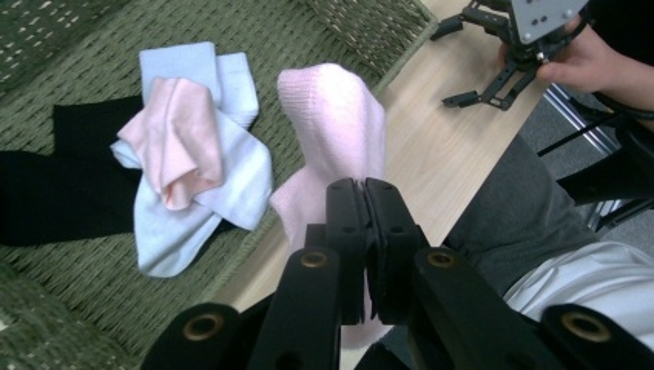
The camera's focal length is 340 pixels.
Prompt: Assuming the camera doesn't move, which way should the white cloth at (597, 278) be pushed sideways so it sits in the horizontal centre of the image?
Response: left

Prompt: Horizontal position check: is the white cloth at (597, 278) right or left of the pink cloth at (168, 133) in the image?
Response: right

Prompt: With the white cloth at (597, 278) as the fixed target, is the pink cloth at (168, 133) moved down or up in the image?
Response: down

